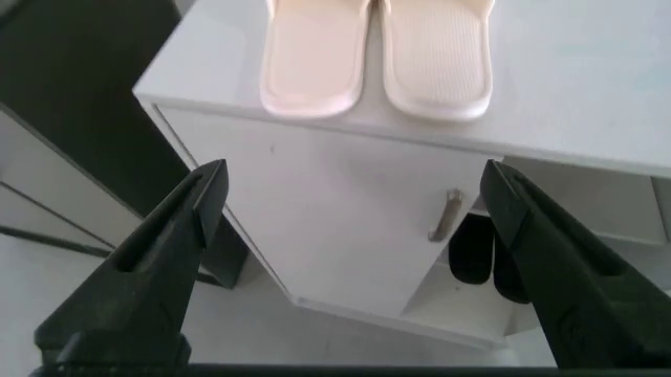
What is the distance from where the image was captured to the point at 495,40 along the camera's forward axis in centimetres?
33.9

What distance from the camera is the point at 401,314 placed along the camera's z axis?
81.3cm

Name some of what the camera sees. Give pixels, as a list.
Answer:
- handle (449, 214)

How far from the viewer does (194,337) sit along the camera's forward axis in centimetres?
97.7

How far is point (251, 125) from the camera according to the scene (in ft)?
1.06

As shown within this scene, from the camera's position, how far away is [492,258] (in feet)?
2.09

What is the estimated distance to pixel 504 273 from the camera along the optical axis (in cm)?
61.3

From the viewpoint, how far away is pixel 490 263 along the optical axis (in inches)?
24.71

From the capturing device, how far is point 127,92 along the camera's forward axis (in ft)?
1.75
